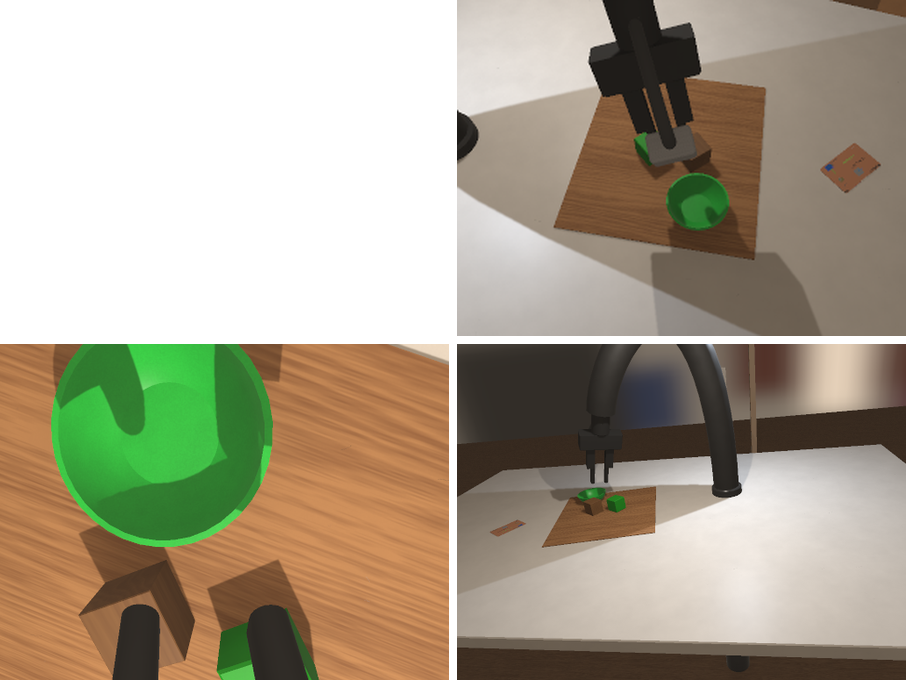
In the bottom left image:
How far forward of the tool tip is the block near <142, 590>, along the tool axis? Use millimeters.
41 mm
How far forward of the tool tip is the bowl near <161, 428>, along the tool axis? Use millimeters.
90 mm
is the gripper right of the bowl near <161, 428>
yes
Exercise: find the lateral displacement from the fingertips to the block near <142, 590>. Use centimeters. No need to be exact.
2 cm left
